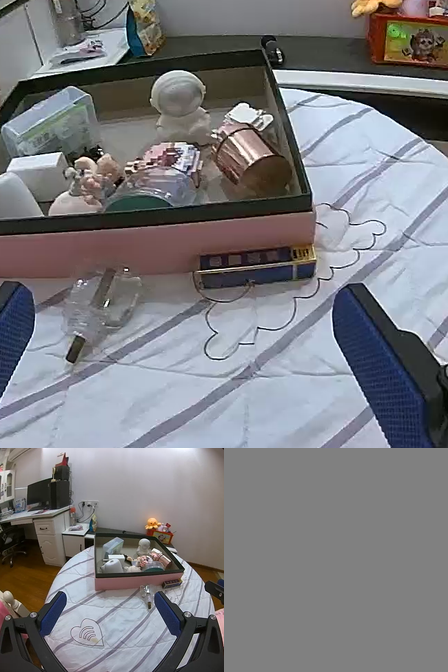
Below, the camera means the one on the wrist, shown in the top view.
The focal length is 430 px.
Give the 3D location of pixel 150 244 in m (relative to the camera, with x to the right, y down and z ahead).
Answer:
(-0.047, 0.013, 0.271)

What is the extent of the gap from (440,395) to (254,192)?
0.249 metres

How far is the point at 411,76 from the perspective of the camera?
1.082m

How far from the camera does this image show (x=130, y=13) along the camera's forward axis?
3.918 ft

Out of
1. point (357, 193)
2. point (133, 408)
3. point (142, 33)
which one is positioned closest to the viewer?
point (133, 408)

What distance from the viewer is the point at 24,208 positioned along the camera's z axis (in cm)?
29.9

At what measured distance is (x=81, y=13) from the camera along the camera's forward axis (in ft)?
4.533

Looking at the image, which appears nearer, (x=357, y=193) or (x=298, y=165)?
(x=298, y=165)

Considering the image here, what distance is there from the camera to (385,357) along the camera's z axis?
0.282 ft

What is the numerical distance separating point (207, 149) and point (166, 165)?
0.186 feet

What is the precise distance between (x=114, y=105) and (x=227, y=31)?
1.094m

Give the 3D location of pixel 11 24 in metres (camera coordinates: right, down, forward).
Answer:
(-0.660, -0.616, 1.104)

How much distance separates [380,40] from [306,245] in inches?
42.09

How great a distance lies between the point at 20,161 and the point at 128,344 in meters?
0.188

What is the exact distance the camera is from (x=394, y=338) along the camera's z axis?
0.291ft

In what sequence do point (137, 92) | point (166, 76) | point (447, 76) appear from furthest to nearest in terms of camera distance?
point (447, 76), point (137, 92), point (166, 76)

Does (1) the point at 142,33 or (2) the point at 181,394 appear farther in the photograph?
(1) the point at 142,33

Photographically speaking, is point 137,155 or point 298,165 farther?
point 137,155

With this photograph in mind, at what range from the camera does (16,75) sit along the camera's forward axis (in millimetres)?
1177

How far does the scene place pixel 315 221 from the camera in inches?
10.47

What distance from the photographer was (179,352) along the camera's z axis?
0.819 feet

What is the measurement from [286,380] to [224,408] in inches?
1.49

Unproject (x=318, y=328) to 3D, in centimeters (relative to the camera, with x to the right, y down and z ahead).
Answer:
(5.8, 6.4, 25.1)
